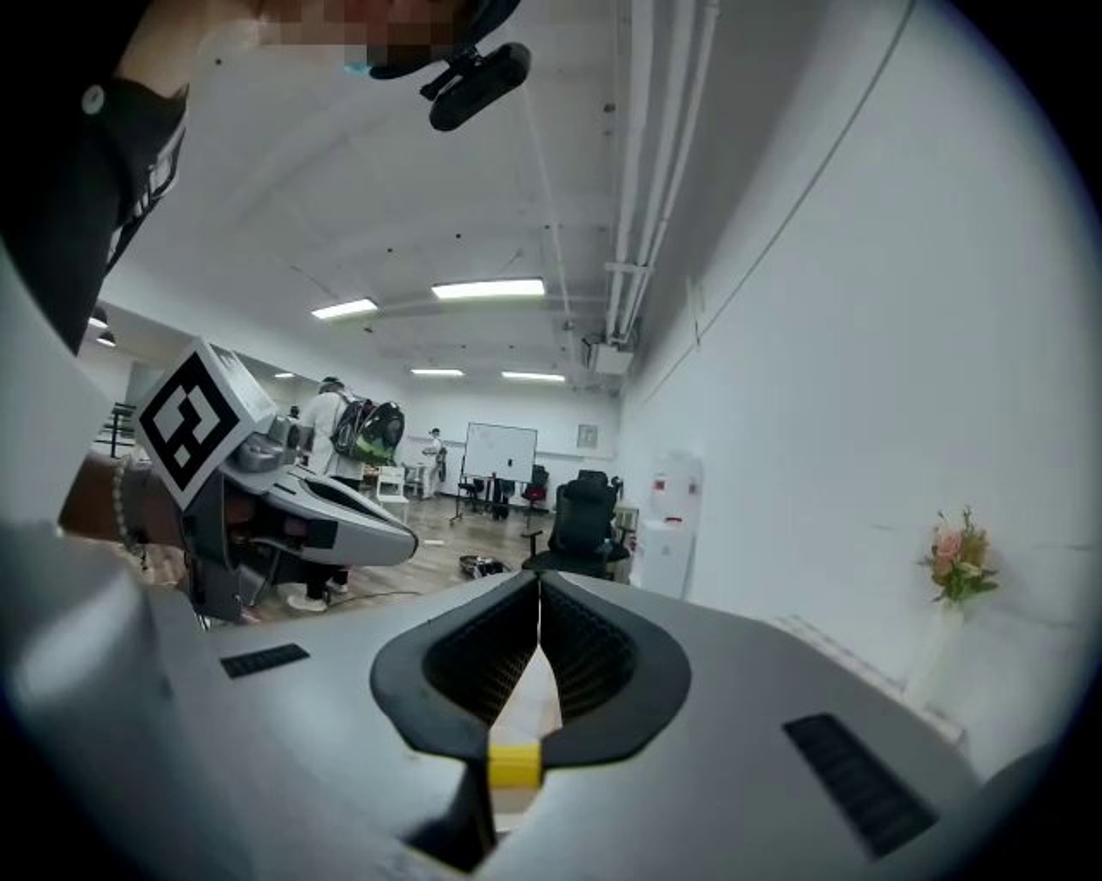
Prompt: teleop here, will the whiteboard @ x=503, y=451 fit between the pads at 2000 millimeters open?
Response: Yep.

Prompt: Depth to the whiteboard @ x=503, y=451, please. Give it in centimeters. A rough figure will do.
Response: 404

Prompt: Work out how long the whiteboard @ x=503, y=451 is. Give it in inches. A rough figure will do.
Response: 44

